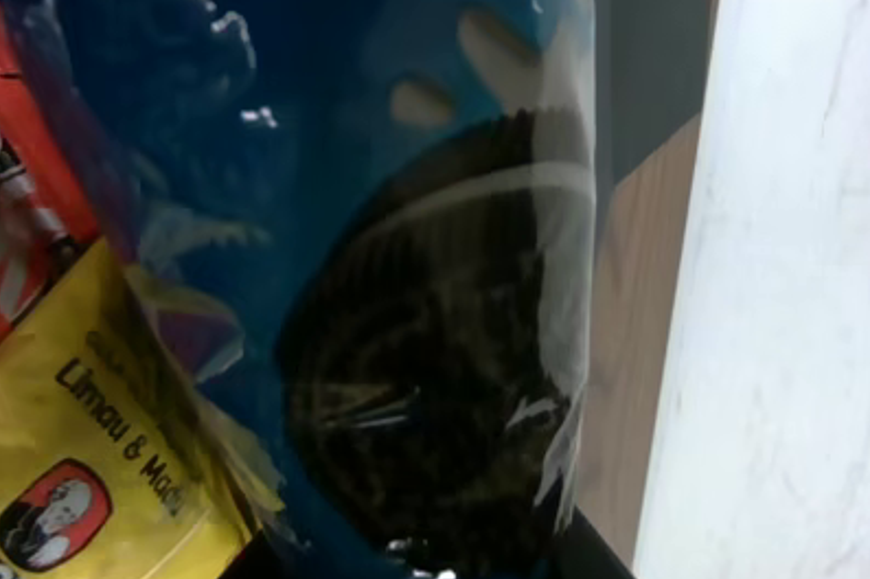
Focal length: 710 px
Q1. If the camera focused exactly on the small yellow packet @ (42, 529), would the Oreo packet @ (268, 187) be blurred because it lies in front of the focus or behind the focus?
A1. in front of the focus

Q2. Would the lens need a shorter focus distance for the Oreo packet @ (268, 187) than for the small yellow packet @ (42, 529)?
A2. yes

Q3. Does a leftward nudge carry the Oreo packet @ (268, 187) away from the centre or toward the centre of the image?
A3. away from the centre

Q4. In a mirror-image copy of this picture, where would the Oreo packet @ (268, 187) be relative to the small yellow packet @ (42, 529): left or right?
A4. left

